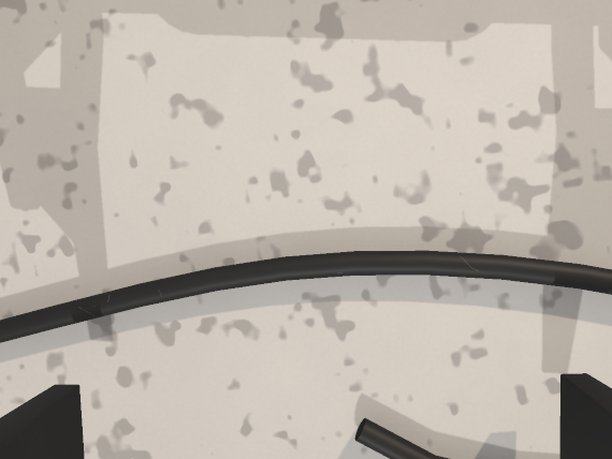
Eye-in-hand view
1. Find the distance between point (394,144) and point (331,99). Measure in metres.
approx. 0.019 m
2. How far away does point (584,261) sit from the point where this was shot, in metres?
approx. 0.124 m
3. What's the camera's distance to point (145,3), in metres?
approx. 0.129 m
